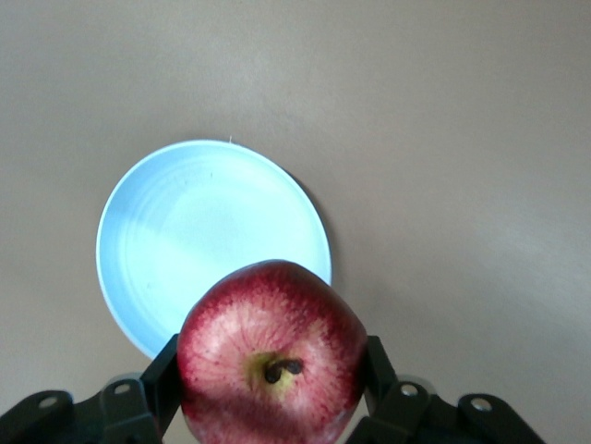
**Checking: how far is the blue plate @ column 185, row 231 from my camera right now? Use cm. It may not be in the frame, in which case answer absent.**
30.9 centimetres

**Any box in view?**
no

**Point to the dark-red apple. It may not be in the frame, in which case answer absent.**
column 271, row 352

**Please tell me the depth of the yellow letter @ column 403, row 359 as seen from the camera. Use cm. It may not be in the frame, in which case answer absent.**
absent

